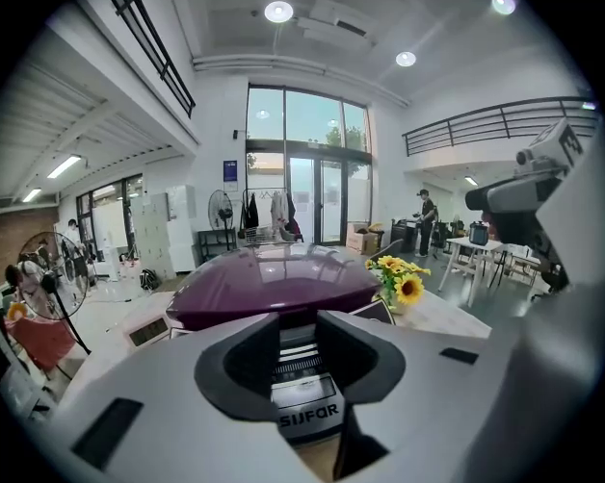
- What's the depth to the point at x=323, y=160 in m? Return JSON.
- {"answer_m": 3.4}
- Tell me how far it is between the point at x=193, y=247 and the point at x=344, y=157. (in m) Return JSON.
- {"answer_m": 4.2}
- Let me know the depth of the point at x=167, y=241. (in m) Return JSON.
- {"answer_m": 2.1}
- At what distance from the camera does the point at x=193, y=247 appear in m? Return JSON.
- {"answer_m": 2.3}
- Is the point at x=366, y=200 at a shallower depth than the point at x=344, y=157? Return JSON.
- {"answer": false}
